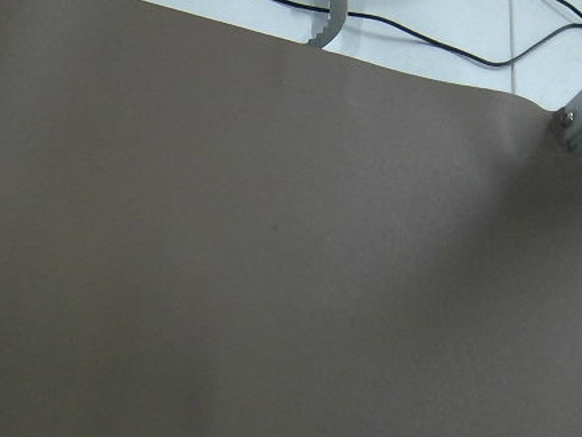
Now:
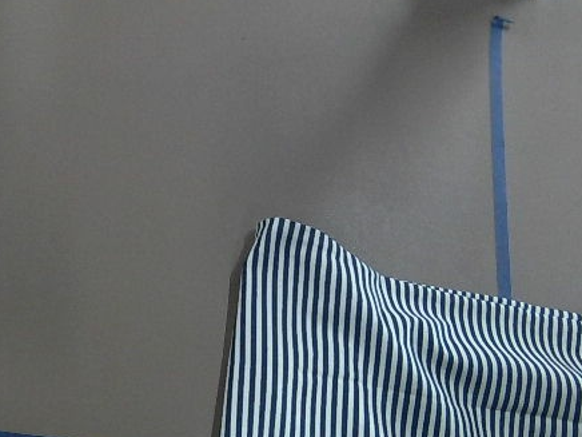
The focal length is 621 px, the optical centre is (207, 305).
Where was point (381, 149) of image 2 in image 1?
[465, 387]
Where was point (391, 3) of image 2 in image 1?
[480, 182]
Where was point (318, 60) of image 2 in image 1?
[380, 256]
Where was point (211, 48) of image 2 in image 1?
[236, 235]
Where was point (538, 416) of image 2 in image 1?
out of view
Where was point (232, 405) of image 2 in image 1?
out of view
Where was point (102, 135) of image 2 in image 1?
[70, 354]
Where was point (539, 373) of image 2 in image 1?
out of view
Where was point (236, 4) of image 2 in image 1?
[275, 177]
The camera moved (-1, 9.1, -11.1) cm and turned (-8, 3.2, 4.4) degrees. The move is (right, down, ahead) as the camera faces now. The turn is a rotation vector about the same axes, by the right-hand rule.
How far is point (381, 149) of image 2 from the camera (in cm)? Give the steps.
In image 1: (465, 387)
Lens distortion: small
Without the rotation = (465, 387) rotated by (8, -3.2, -4.4) degrees = (426, 281)
Shift in y = 281 - 149 = 132 px
Pixels from centre = 281 - 305 = -24 px
Depth = (focal length * move down - pixels from centre * move ahead) / shift = (621 * 9.1 - (-24) * (-11.1)) / 132 = (5651.1 - 266.4) / 132 = 5384.7 / 132 = 40.8 cm
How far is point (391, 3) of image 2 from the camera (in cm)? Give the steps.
In image 1: (480, 182)
Lens distortion: small
Without the rotation = (480, 182) rotated by (8, -3.2, -4.4) degrees = (436, 73)
Shift in y = 73 - 3 = 70 px
Pixels from centre = 73 - 305 = -232 px
Depth = (focal length * move down - pixels from centre * move ahead) / shift = (621 * 9.1 - (-232) * (-11.1)) / 70 = (5651.1 - 2575.2) / 70 = 3075.9 / 70 = 43.9 cm
